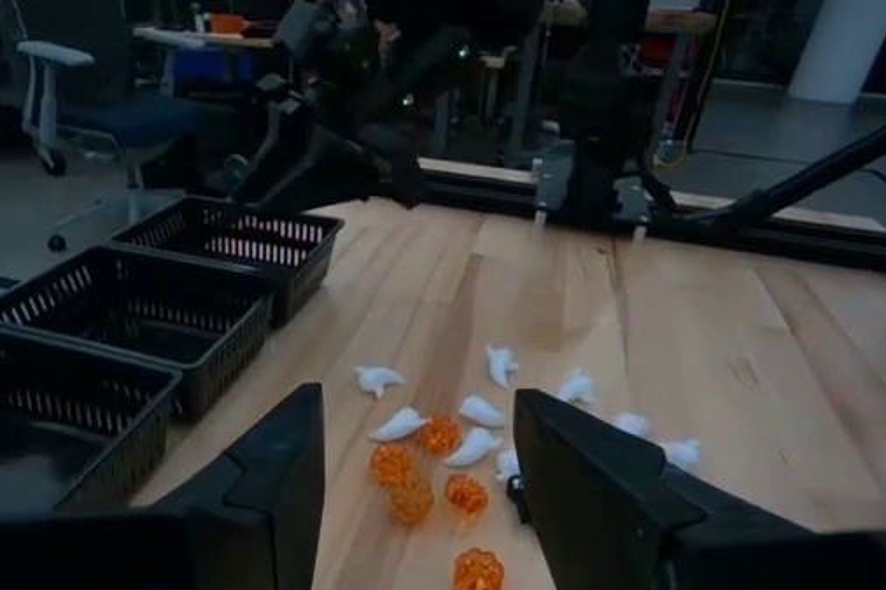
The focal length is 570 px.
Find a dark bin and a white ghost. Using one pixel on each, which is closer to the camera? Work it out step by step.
Dark bin: at (149, 307), depth ≈ 42.5 cm
White ghost: at (475, 410), depth ≈ 34.9 cm
Compare the depths: 34.9 < 42.5
Closer: white ghost
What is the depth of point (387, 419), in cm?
34.3
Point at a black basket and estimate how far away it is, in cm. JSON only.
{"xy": [200, 230], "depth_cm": 50.7}
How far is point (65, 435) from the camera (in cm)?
32.0
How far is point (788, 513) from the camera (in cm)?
29.4
